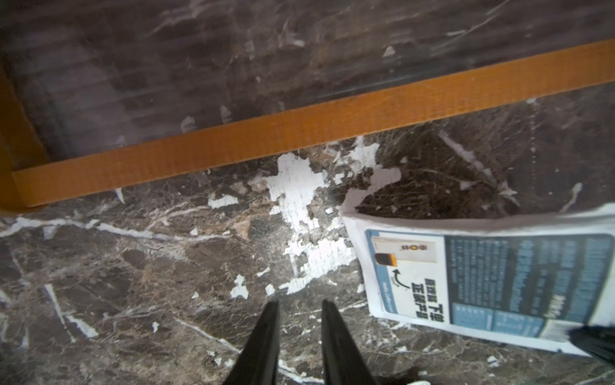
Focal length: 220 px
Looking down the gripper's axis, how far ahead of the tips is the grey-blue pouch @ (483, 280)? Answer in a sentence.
Depth-wise, along the approach, the grey-blue pouch @ (483, 280) lies in front of the fingers by 2.6 cm.
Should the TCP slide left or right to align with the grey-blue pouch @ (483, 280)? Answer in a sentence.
To grasp the grey-blue pouch @ (483, 280), the jaws have to slide right.
